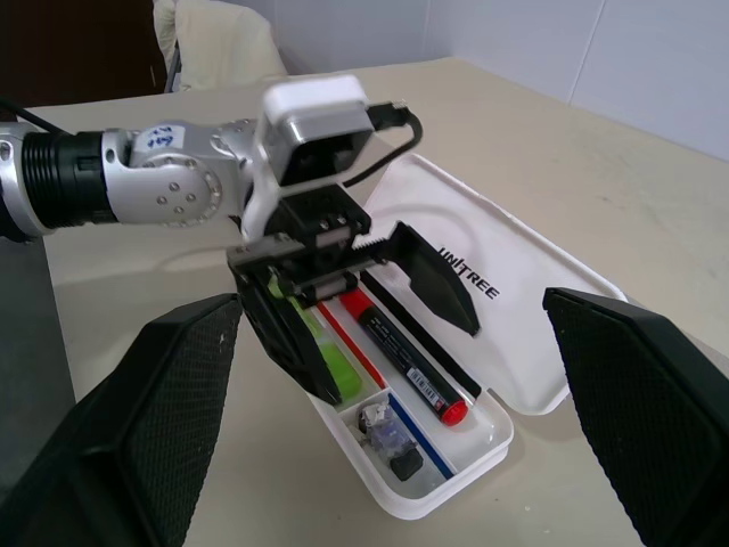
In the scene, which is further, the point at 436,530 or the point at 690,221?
the point at 690,221

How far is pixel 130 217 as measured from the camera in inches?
10.08

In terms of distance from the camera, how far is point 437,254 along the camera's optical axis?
237 millimetres

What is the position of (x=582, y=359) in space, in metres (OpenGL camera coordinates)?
(0.043, -0.017, -0.087)

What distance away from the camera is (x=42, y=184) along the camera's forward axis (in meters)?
0.235

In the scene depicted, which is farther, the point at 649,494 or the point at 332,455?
the point at 332,455

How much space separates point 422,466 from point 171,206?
0.197 meters

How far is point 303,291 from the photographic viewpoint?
231 millimetres

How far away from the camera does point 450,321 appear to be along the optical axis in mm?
233

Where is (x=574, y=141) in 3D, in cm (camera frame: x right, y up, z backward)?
(27.7, 16.8, -57.4)

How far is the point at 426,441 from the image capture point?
0.237m

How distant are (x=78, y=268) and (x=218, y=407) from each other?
310 mm

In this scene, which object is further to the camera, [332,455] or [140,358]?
[332,455]

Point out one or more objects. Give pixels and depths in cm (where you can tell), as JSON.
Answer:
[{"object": "red marker", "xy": [409, 362], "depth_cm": 27.0}, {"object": "green highlighter", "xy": [333, 362]}]

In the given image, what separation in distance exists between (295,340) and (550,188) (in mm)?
400

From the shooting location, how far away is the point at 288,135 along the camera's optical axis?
177mm

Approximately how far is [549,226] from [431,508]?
1.010 feet

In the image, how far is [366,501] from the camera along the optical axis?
0.213 m
